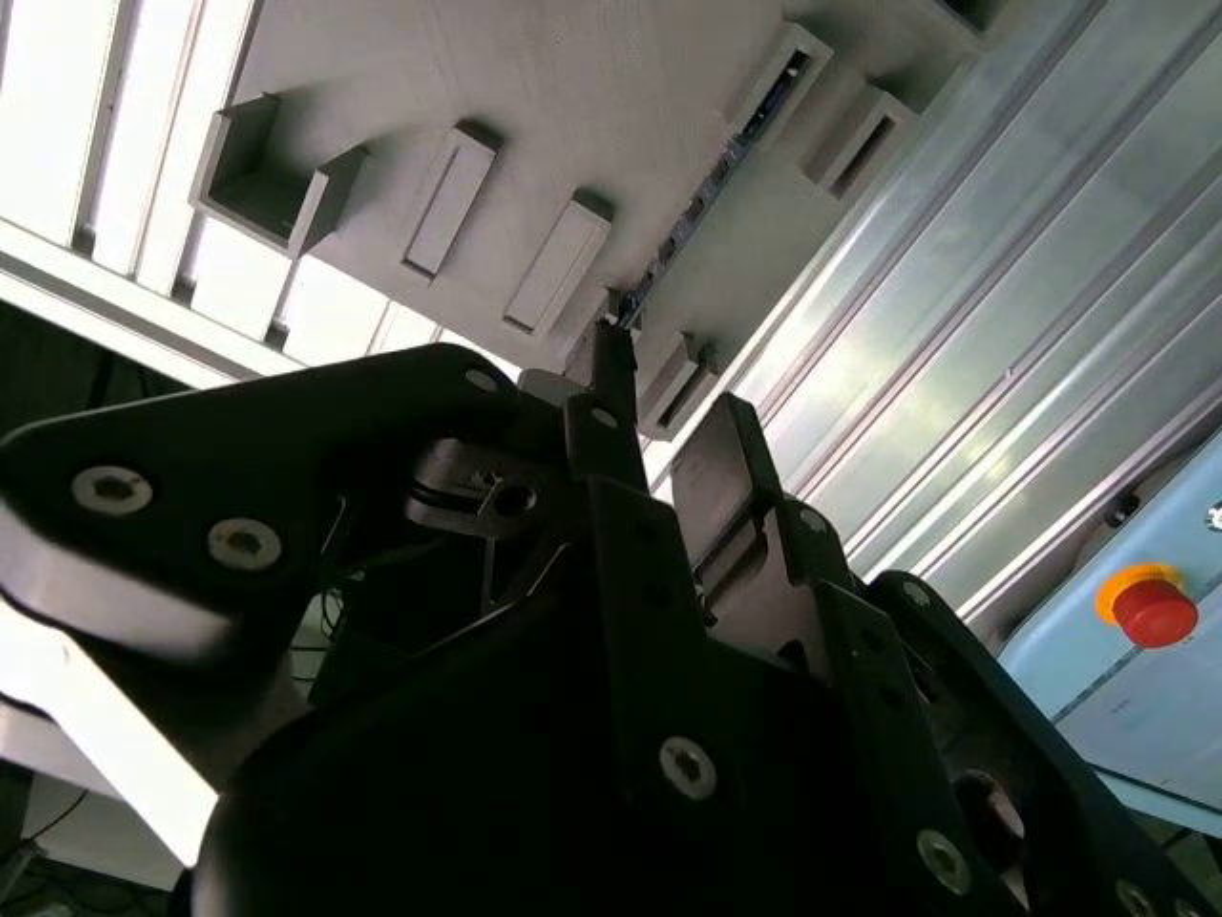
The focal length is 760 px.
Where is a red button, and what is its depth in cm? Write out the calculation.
Position in the image: (1156, 612)
Edge pixels: (1130, 638), (1178, 591)
Size in the image = sqrt((1178 - 1130)^2 + (638 - 591)^2) = 67 px
True size: about 2.7 cm
Depth = focal length * true size / size in the image = 760 * 2.7 / 67 = 30.6 cm
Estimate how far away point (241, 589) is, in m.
0.065
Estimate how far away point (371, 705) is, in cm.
6.4
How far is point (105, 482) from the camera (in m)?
0.068
